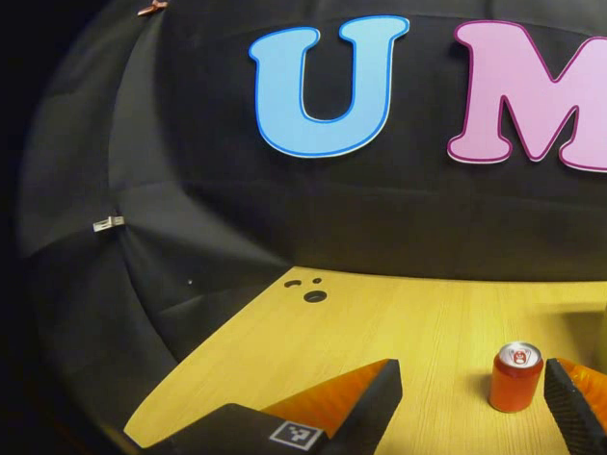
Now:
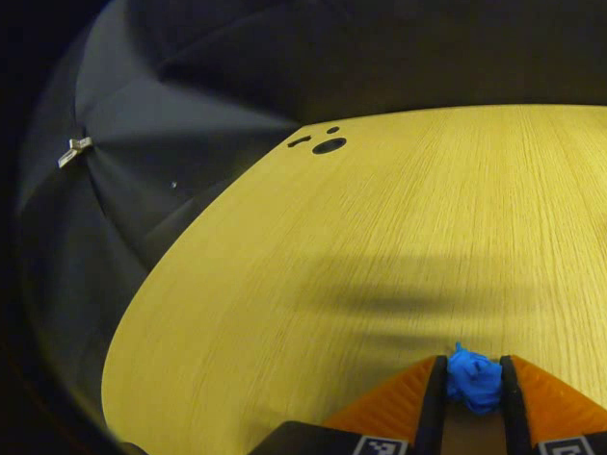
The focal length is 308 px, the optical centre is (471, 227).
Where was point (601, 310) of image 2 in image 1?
[441, 413]
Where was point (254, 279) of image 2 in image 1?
[284, 379]
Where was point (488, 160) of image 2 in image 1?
[412, 329]
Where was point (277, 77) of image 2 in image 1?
[286, 236]
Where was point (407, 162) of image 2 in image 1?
[366, 324]
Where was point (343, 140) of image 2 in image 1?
[324, 294]
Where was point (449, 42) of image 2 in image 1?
[401, 240]
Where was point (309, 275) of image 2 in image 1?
[314, 382]
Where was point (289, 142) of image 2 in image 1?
[284, 281]
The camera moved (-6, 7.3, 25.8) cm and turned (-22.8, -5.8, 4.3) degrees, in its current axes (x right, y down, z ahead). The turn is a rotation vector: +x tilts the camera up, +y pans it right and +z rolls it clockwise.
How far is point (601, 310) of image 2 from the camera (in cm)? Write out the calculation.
Same point in image 1: (441, 413)
Lens distortion: too large to triangulate
Depth ≈ 16.1 cm
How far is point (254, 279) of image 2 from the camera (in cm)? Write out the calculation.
Same point in image 1: (284, 379)
Lens distortion: too large to triangulate
Depth ≈ 19.2 cm
